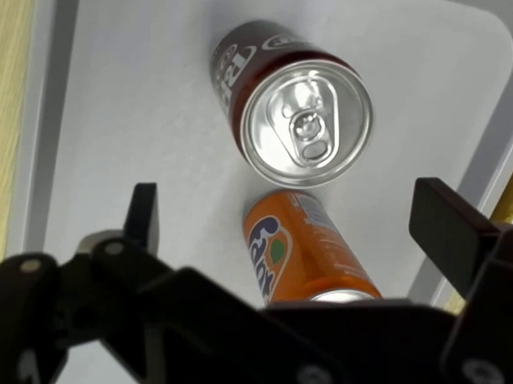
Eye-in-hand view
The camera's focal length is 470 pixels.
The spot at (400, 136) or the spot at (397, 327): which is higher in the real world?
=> the spot at (397, 327)
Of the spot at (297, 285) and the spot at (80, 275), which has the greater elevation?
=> the spot at (80, 275)
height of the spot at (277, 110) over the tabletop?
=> 10.6 centimetres
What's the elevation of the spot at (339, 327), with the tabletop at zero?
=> 21.3 centimetres
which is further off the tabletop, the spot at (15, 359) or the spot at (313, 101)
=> the spot at (15, 359)
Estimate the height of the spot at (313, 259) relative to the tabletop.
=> 8.3 centimetres
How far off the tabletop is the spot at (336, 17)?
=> 0.0 centimetres
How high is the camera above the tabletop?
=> 28.0 centimetres
